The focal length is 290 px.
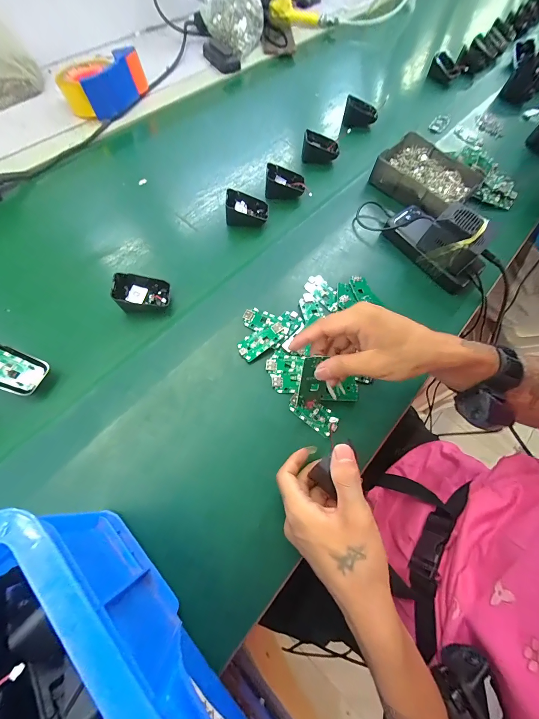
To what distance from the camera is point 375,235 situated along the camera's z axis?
48.0 cm

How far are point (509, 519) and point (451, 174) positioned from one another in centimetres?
54.5

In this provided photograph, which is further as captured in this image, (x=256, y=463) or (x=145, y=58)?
(x=145, y=58)

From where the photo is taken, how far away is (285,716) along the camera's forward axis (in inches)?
19.65

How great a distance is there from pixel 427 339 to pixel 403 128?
87.9cm

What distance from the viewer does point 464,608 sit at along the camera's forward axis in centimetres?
29.4

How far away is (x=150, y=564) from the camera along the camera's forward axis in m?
0.279

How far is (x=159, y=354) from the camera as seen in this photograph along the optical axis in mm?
369

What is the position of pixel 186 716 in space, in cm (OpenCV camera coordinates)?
(-4.7, 19.9, 16.4)

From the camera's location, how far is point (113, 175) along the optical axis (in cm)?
63.8

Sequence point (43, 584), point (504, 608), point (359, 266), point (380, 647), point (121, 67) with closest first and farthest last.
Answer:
point (43, 584) → point (380, 647) → point (504, 608) → point (359, 266) → point (121, 67)

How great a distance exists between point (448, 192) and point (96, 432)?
639mm

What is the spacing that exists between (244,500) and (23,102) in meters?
0.868

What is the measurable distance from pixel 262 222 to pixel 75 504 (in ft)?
1.450

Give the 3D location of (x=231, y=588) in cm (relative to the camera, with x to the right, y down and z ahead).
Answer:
(-3.7, 22.0, 28.3)

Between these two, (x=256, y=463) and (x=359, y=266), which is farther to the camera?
(x=359, y=266)

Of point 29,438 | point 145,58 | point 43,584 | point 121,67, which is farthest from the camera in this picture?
point 145,58

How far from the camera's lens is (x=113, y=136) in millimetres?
589

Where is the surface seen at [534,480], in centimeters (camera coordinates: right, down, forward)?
(32.5, 14.8, 36.1)

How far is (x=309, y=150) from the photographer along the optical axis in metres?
0.538

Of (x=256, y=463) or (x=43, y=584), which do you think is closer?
(x=43, y=584)

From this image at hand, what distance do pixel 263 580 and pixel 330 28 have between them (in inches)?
48.71

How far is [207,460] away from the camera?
33.9 centimetres
